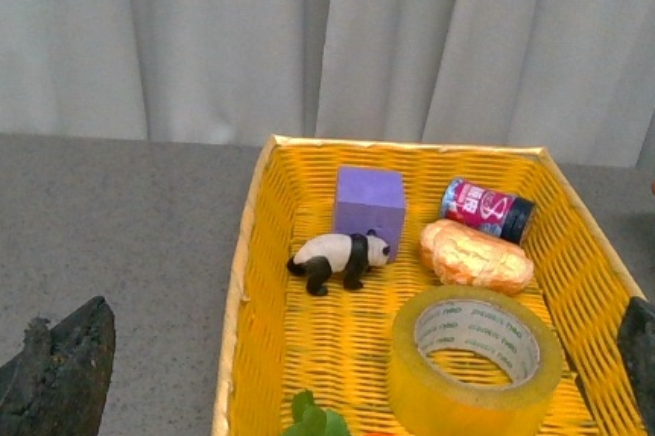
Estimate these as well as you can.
Q1. Would the tape mostly fit inside a crop of the image's left half?
A1. No

Q2. Would turning the camera right swing it toward or away from the tape?
A2. Toward

